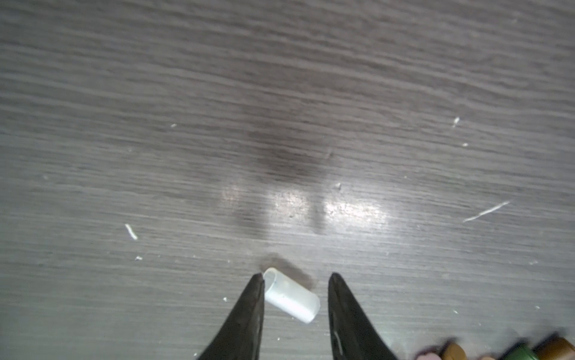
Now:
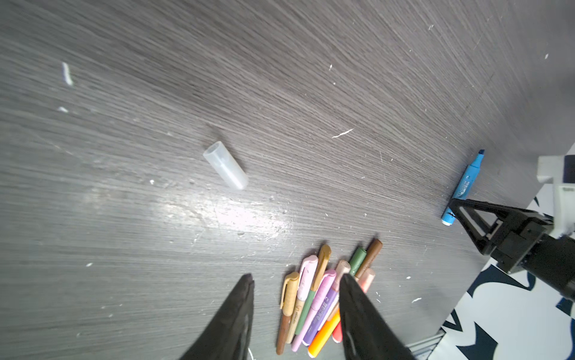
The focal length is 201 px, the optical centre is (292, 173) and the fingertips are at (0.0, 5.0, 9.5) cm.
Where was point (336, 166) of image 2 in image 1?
[472, 255]
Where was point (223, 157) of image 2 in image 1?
[281, 285]
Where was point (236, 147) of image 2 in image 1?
[305, 258]
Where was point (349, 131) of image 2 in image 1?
[501, 206]
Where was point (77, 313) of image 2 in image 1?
out of view
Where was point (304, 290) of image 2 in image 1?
out of view
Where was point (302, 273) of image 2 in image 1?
out of view
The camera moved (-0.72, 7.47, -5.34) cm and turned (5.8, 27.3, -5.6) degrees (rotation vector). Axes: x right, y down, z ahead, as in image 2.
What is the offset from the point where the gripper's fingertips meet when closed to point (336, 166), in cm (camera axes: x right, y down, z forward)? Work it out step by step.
In image 1: (472, 255)
Lens distortion: small
Corrected for the turn = (472, 255) rotated by (-5.8, -27.3, 5.6) degrees = (341, 268)
Parallax in y = 268 − 166 = 102 px
Pixels from centre = 268 − 173 = 95 px
Depth = (focal length × move down − pixels from centre × move ahead) ÷ parallax = (201 × 7.47 − 95 × (-5.34)) ÷ 102 = (1501.47 − (-507.3)) ÷ 102 = 2008.77 ÷ 102 = 19.7 cm
Right of the camera = (x − centre x) × depth ÷ focal length = (336 − 292) × 19.7 ÷ 201 = 4.3 cm
Down from the camera = (y − centre y) × depth ÷ focal length = (166 − 173) × 19.7 ÷ 201 = -0.7 cm
From the fingertips = (right, down, depth) − fingertips = (4.3, -0.7, 19.7) − (0.0, 5.0, 9.5) = (4.3, -5.7, 10.2) cm
Would closing now pinch that exact spot? no
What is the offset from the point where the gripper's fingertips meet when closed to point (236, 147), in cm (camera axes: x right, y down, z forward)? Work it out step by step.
In image 1: (305, 258)
Lens distortion: small
Corrected for the turn = (305, 258) rotated by (-5.8, -27.3, 5.6) degrees = (191, 290)
Parallax in y = 290 − 147 = 143 px
Pixels from centre = 290 − 173 = 117 px
Depth = (focal length × move down − pixels from centre × move ahead) ÷ parallax = (201 × 7.47 − 117 × (-5.34)) ÷ 143 = (1501.47 − (-624.78)) ÷ 143 = 2126.25 ÷ 143 = 14.9 cm
Right of the camera = (x − centre x) × depth ÷ focal length = (236 − 292) × 14.9 ÷ 201 = -4.2 cm
Down from the camera = (y − centre y) × depth ÷ focal length = (147 − 173) × 14.9 ÷ 201 = -1.9 cm
From the fingertips = (right, down, depth) − fingertips = (-4.2, -1.9, 14.9) − (0.0, 5.0, 9.5) = (-4.2, -6.9, 5.4) cm
Would closing now pinch that exact spot? no
